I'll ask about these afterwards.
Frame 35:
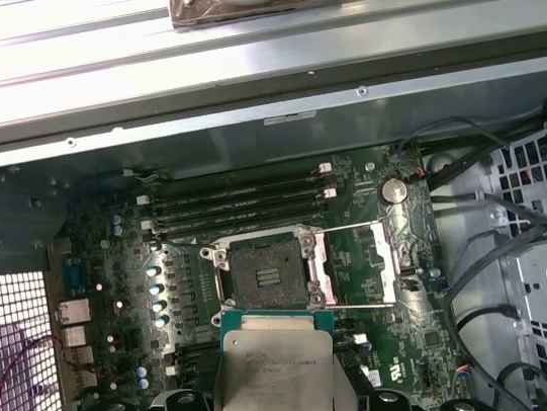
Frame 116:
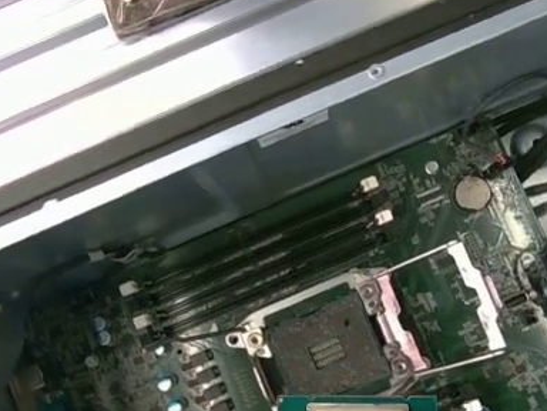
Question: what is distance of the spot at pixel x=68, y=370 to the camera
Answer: 13.1 inches

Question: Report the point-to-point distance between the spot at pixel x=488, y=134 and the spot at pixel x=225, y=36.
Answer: 7.1 inches

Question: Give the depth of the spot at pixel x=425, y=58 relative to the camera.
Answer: 7.4 inches

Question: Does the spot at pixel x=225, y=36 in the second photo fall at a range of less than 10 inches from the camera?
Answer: no

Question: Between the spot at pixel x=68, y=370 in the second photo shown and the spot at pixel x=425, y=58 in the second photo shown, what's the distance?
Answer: 10.5 inches

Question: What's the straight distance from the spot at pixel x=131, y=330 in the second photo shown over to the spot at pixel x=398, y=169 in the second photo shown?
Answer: 7.2 inches

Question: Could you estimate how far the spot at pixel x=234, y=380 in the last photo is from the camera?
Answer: 12.6 inches

